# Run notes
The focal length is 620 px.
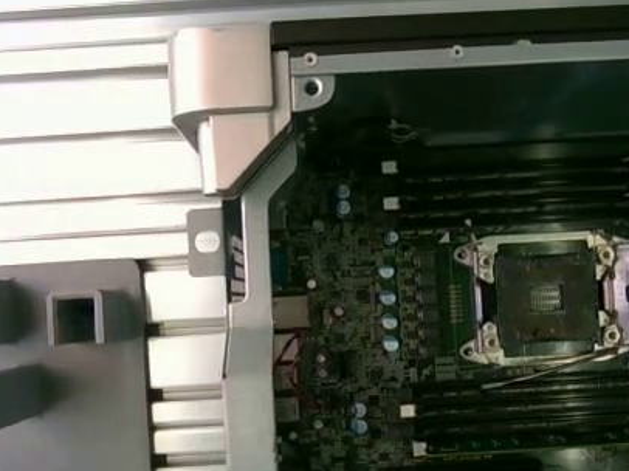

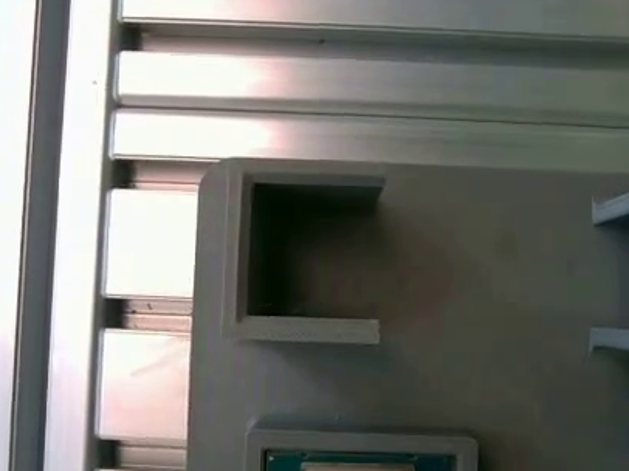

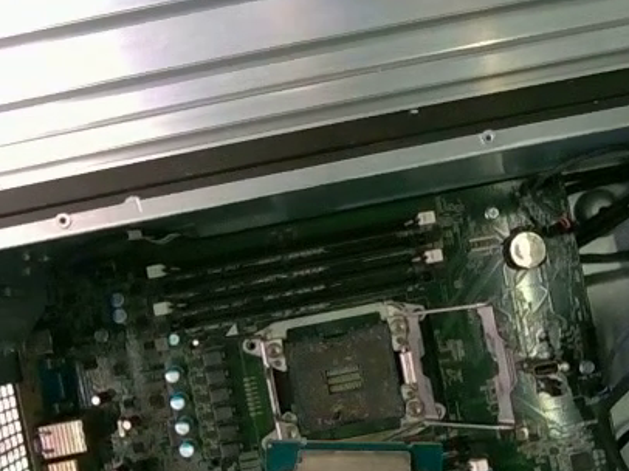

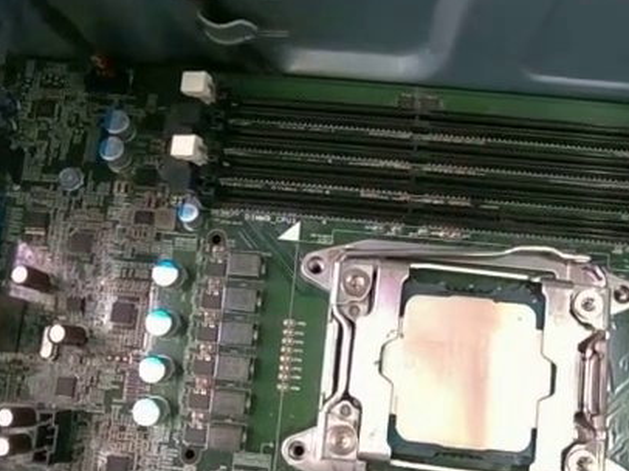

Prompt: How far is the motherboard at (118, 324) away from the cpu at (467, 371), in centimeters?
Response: 10.7 cm

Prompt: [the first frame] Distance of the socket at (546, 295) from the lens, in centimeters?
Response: 35.1 cm

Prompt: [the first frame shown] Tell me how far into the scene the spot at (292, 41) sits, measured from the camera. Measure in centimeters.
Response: 21.3 cm

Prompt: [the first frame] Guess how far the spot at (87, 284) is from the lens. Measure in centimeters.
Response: 36.9 cm

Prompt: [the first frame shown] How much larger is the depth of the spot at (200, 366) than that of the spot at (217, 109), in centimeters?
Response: 15.7 cm

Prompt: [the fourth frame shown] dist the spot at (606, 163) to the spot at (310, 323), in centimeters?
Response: 10.5 cm

